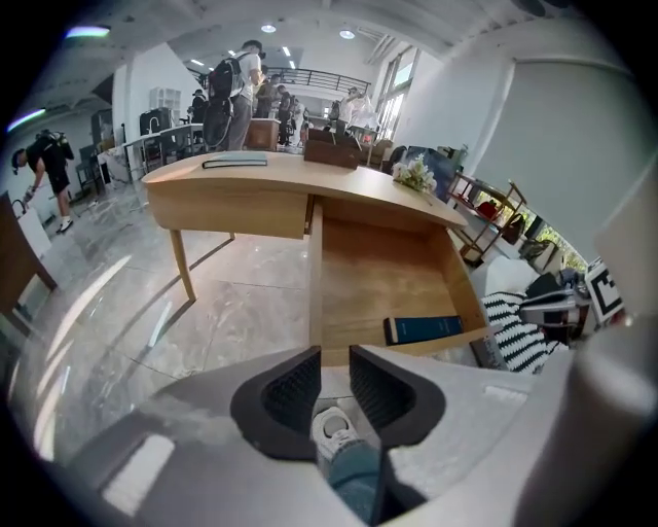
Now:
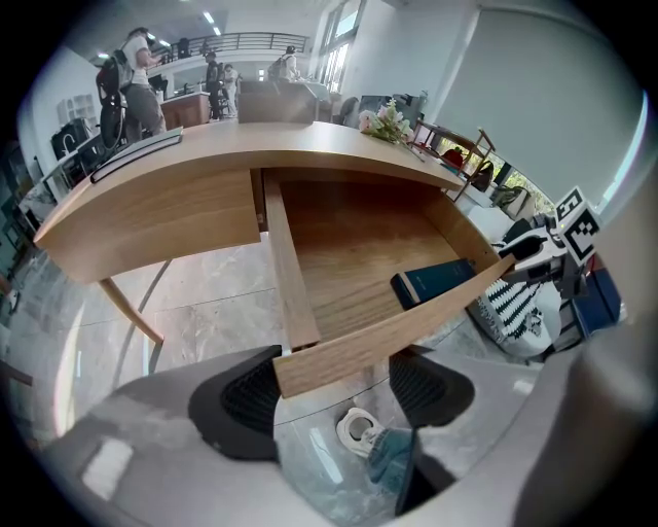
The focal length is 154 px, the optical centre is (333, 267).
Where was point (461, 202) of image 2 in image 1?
[489, 253]
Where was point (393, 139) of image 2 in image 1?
[418, 188]
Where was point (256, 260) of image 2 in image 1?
[292, 265]
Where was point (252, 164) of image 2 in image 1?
[310, 191]
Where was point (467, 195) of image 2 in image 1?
[496, 246]
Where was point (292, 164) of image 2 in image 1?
[332, 195]
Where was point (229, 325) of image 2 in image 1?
[255, 306]
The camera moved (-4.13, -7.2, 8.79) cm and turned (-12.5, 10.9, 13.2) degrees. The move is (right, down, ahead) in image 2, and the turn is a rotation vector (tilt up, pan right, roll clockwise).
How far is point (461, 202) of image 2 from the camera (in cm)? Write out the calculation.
Same point in image 1: (489, 253)
Lens distortion: too large to triangulate
Depth by eye: about 108.9 cm
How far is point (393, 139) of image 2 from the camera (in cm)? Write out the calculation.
Same point in image 1: (418, 188)
Lens distortion: too large to triangulate
Depth by eye: about 36.2 cm
